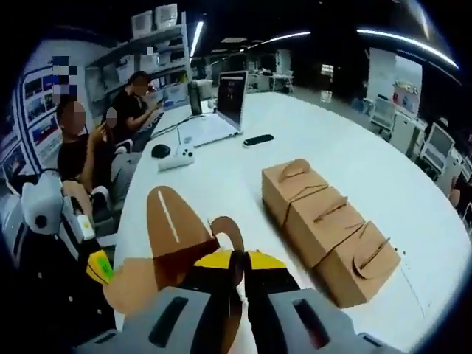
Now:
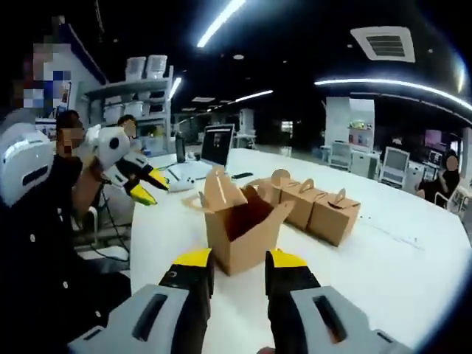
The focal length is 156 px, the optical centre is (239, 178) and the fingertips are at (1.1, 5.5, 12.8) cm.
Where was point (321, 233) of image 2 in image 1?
[330, 286]
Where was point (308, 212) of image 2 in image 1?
[320, 256]
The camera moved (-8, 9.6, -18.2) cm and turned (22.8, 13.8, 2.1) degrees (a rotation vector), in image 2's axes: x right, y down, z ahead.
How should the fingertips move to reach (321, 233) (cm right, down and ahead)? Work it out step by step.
In image 1: (330, 286)
Lens distortion: too large to triangulate
Estimated depth ≈ 30.8 cm
Right of the camera ≈ 18.9 cm
Down from the camera ≈ 12.8 cm
From the fingertips = (right, down, depth) - fingertips = (18.9, 12.8, 30.8) - (1.1, 5.5, 12.8) = (17.8, 7.3, 18.0) cm
Between the fingers? no
